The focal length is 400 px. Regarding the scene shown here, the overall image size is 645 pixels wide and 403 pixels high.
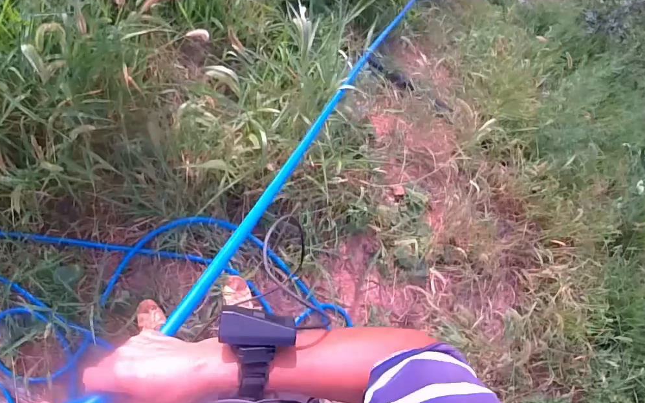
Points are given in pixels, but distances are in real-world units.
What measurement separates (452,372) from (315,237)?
1.11m

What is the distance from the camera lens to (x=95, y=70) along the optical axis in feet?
3.04

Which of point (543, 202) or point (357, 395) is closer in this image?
point (357, 395)

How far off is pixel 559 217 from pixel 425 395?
177.6 cm

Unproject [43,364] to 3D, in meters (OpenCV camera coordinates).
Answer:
(-0.842, 0.557, 0.969)

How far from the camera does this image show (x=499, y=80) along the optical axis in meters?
1.97

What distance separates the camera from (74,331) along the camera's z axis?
1.05 meters

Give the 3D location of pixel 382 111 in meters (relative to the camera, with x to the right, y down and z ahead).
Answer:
(0.301, -0.419, 1.880)

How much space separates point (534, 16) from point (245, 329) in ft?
10.88

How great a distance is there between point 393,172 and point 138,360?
1520mm

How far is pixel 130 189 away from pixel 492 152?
1684mm

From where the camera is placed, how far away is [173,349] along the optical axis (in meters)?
0.35

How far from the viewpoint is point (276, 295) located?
4.516 ft

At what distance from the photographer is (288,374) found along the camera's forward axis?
0.36 meters

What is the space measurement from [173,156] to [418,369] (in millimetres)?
1071

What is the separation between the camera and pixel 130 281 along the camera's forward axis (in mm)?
1178

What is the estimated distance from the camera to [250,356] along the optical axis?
13.34 inches

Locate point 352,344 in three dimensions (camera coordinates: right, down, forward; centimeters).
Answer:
(3.6, 13.9, 37.7)

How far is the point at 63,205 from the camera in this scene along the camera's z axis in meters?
1.13
